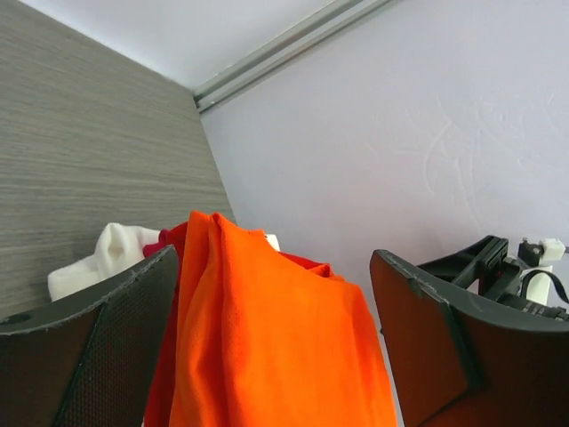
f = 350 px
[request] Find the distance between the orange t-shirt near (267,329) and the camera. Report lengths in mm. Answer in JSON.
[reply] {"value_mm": 197}
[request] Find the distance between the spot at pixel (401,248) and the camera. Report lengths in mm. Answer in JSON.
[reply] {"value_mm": 424}
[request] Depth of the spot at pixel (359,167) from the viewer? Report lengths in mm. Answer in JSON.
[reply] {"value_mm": 445}
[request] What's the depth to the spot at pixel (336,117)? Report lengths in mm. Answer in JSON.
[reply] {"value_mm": 458}
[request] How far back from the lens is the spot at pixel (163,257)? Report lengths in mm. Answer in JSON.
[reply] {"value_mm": 136}
